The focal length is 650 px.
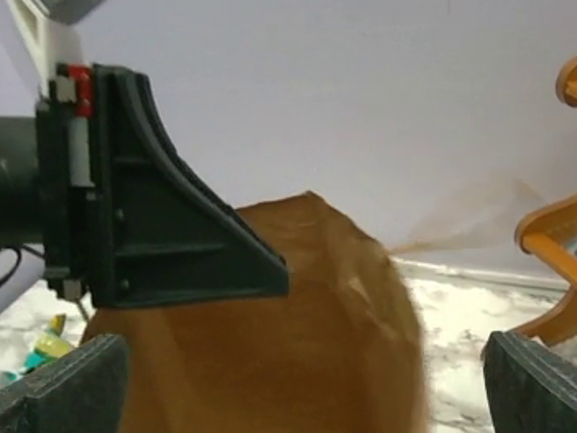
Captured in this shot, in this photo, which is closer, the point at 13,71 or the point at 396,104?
the point at 396,104

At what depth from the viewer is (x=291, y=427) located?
52.8 cm

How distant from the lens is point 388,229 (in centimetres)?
83.2

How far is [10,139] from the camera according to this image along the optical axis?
10.55 inches

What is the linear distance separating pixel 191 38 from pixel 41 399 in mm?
751

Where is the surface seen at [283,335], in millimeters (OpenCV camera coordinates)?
(-3, 88, 476)

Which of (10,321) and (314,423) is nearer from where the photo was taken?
(314,423)

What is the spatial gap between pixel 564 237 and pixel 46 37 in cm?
46.9

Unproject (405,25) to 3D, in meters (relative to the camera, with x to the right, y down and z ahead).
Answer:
(0.121, -0.196, 0.674)

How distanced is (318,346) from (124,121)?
0.270 metres

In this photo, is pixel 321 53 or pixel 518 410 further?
pixel 321 53

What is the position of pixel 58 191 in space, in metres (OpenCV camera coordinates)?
(-0.088, -0.009, 0.257)

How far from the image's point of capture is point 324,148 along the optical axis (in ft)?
2.654

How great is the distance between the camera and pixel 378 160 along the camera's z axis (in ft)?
2.563

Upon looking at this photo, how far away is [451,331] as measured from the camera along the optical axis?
71.2cm

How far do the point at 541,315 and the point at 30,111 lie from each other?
77.3cm

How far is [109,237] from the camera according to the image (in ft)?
0.871

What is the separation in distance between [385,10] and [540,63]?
0.165m

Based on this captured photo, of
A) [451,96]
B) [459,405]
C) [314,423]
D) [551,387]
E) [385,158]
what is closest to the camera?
[551,387]

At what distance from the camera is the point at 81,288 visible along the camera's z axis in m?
0.266

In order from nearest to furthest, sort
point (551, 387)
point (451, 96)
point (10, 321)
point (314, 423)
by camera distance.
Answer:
point (551, 387), point (314, 423), point (451, 96), point (10, 321)

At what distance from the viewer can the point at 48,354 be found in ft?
2.309

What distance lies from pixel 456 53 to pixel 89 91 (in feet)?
1.618
